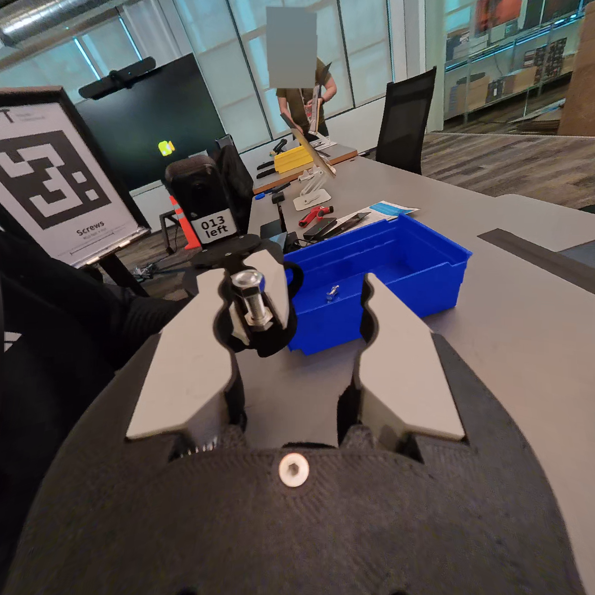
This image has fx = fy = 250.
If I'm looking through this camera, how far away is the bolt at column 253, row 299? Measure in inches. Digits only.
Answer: 5.6
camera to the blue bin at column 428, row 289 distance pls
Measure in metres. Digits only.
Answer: 0.374
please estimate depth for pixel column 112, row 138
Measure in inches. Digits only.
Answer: 120.9
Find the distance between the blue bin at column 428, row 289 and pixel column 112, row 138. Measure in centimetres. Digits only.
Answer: 414.4
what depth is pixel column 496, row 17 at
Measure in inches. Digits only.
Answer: 140.8
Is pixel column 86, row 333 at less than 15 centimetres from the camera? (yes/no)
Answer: no
